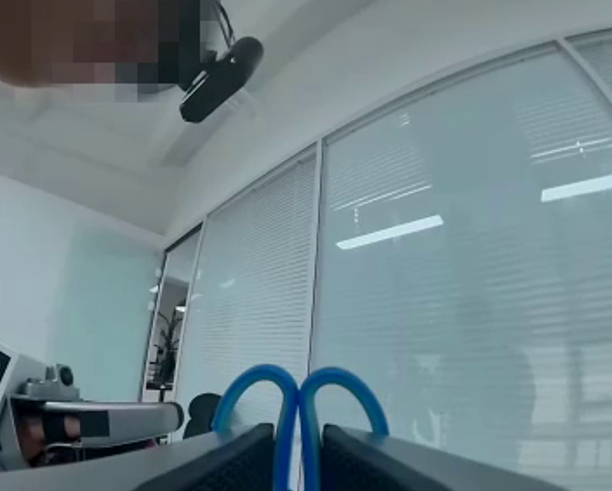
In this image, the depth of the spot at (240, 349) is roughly 107 cm.
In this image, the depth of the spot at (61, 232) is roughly 174 cm.
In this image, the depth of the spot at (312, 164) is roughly 123 cm.
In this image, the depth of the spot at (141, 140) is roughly 242 cm.
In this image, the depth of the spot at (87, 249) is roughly 186 cm.
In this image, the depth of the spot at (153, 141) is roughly 232 cm.
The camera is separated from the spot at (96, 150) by 212 cm.
